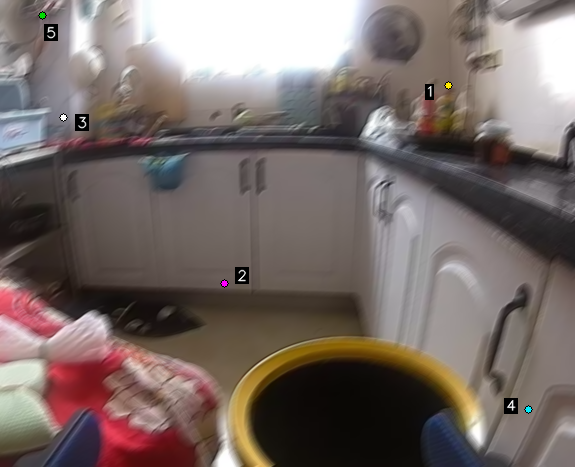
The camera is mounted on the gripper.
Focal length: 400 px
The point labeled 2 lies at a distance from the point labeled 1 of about 151 cm.
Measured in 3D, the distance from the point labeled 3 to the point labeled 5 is 57 cm.
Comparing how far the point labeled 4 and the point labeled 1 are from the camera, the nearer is the point labeled 4.
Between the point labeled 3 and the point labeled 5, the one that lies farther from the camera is the point labeled 3.
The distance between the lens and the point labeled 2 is 165 cm.
